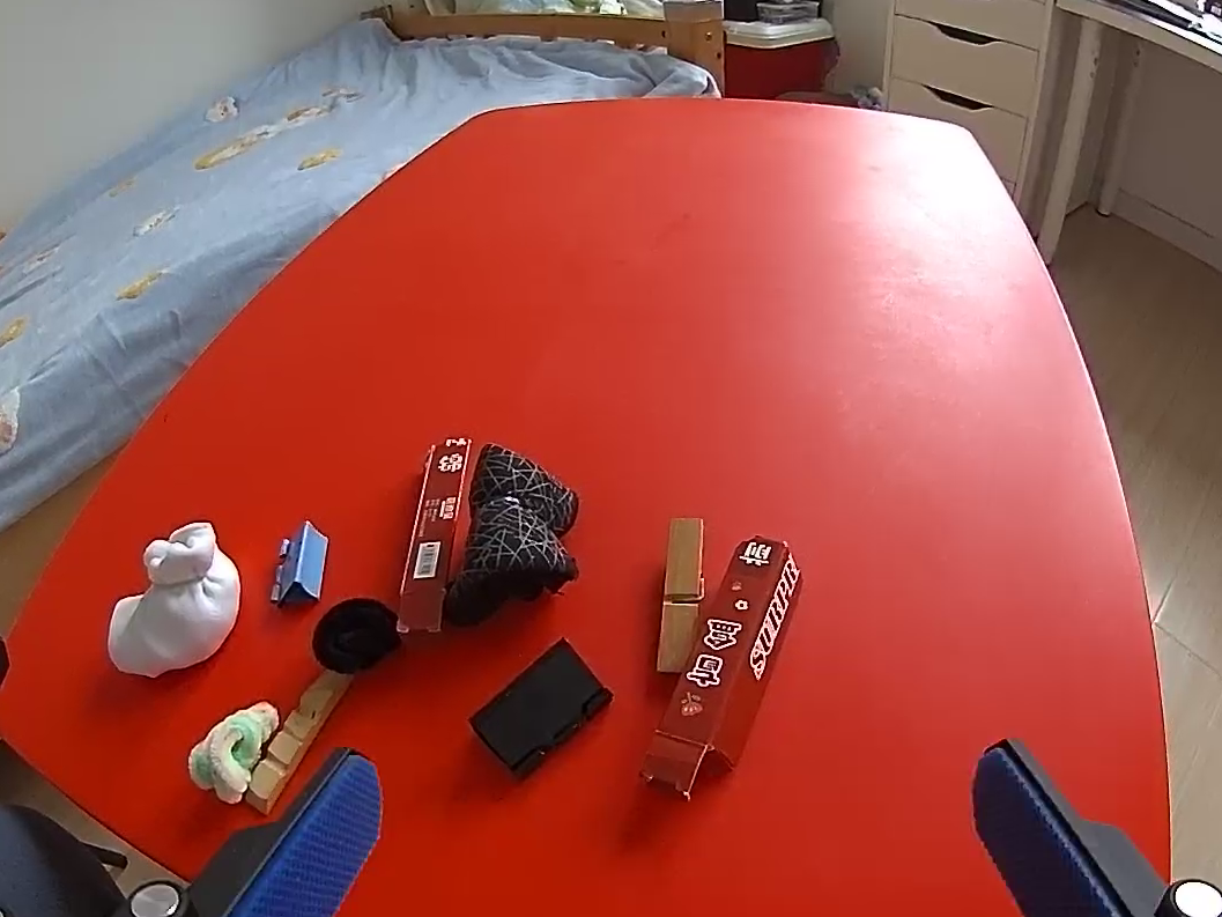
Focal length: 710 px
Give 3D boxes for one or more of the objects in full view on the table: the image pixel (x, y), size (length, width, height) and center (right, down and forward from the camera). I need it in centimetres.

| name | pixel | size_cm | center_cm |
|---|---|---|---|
| black rectangular box | [555, 696] | [4.0, 2.1, 1.5] | [-2.2, 7.8, 20.9] |

